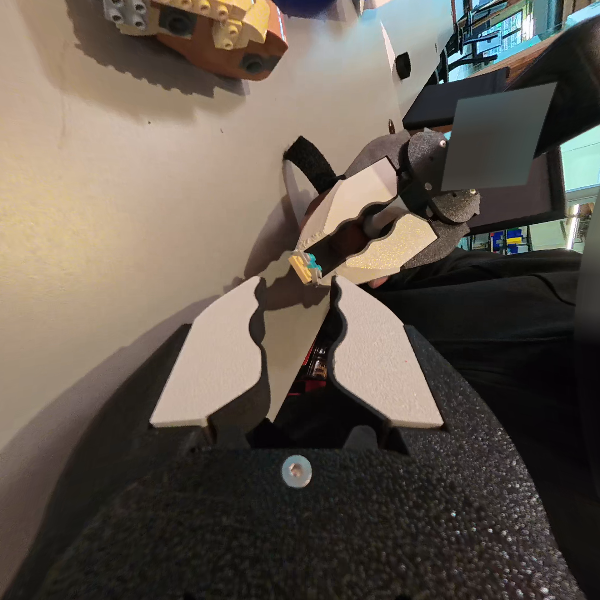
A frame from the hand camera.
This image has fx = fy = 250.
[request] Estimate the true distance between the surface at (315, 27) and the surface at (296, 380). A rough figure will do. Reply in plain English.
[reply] Close to 15 inches.
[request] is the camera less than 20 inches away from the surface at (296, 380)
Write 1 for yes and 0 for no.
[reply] 1
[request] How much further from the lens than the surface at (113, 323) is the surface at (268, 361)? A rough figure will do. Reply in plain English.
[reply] It's 3 inches deeper.
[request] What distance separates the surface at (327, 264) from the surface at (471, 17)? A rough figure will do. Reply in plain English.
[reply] That's roughly 209 inches.
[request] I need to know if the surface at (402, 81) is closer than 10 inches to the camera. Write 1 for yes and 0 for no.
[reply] 0
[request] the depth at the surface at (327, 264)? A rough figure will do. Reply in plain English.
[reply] That's 10 inches.
